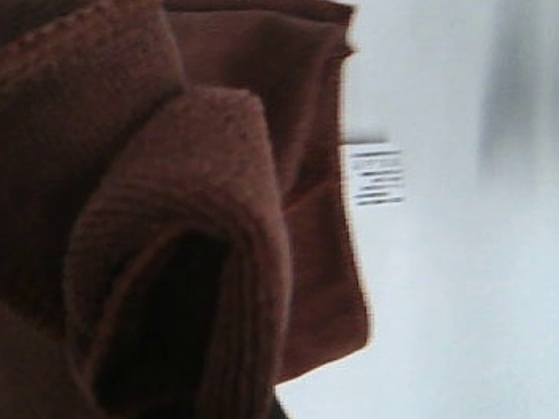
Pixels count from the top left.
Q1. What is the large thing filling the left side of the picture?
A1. It is a bunched-up piece of reddish-brown fabric.

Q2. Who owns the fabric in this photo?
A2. I can't tell from the photo who owns it.

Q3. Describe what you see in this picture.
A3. A blurry close-up shows folded reddish-brown fabric with a small white tag sticking out from its edge, against a pale background.

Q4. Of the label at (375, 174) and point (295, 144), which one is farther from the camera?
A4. the label at (375, 174)

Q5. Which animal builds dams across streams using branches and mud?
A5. The beaver

